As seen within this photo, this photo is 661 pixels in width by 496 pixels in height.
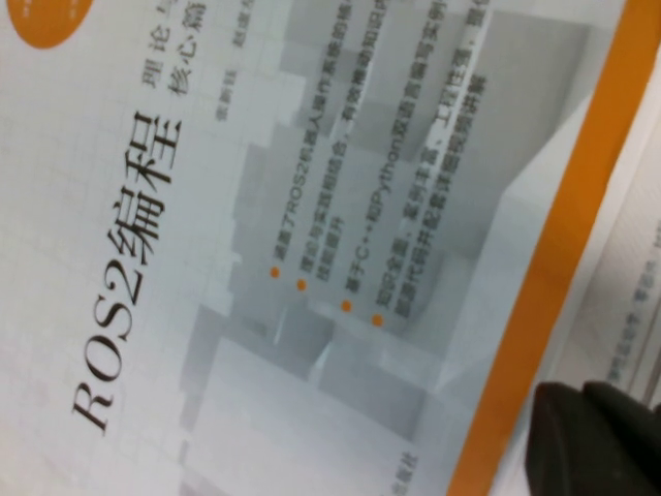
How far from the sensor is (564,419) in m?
0.10

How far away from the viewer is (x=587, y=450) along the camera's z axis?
9.0 centimetres

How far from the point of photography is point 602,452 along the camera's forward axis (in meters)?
0.09

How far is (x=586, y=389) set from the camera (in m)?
0.11
